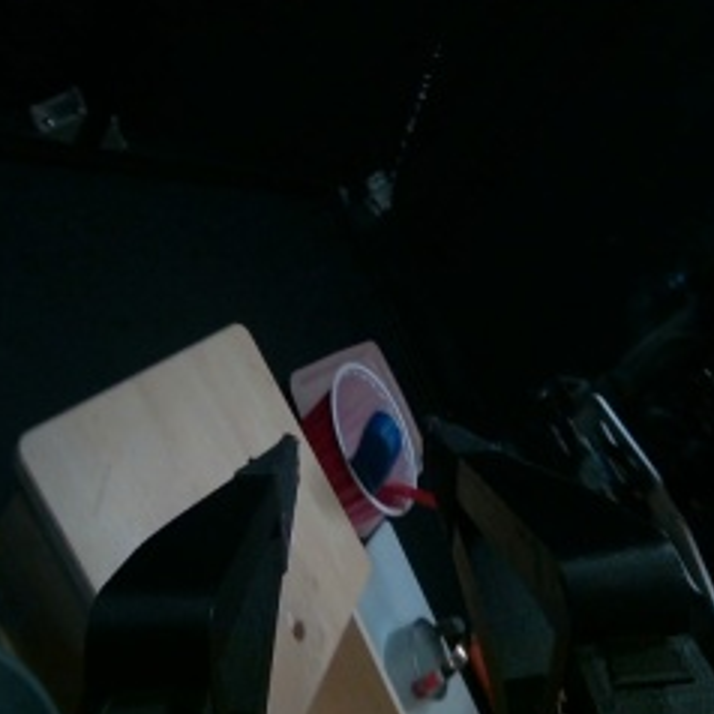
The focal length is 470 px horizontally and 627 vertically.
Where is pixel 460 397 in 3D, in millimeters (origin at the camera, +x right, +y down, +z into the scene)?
(164, 48, 745)

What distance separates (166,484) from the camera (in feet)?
0.659

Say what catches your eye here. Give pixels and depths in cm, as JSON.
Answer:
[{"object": "wooden box", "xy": [148, 481], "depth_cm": 19.6}]

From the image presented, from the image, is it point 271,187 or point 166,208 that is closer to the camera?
point 166,208

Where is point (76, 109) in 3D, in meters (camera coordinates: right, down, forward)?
(-0.235, -0.155, 0.389)

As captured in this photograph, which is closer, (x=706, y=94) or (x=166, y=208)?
(x=166, y=208)

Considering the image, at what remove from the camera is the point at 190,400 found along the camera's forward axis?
0.228m

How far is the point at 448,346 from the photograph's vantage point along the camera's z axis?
78.7 centimetres

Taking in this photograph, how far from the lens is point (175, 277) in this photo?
1.405ft

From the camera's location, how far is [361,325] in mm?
643

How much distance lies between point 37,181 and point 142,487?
0.908 feet

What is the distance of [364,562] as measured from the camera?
0.272 m

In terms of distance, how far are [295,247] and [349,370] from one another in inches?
10.39

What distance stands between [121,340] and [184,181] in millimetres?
190

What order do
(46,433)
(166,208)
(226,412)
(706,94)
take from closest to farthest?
(46,433) < (226,412) < (166,208) < (706,94)

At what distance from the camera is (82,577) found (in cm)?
16.6

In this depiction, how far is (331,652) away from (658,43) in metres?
0.696

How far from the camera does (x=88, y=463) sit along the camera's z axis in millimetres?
180
